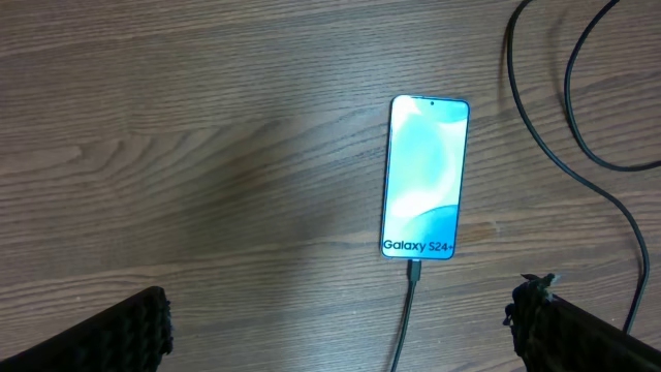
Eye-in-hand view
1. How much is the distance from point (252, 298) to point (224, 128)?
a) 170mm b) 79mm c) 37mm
a
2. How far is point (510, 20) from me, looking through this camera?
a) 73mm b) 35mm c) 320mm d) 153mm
c
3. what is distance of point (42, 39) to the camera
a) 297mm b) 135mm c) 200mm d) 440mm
a
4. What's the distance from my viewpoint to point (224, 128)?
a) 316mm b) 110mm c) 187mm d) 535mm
a
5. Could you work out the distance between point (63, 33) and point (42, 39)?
19mm
